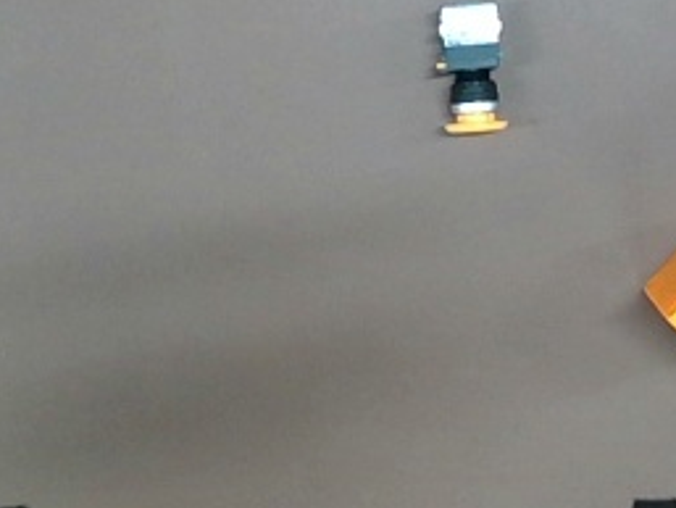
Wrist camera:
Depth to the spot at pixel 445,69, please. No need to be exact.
approx. 62 cm

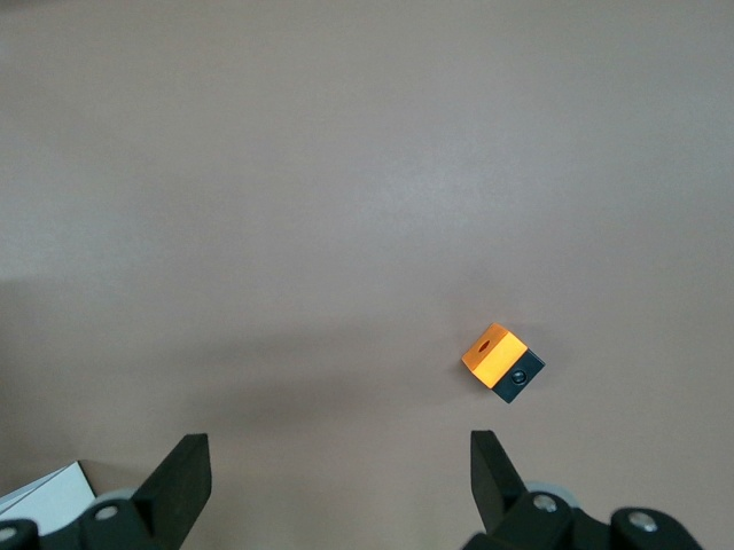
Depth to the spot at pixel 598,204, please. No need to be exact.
approx. 62 cm

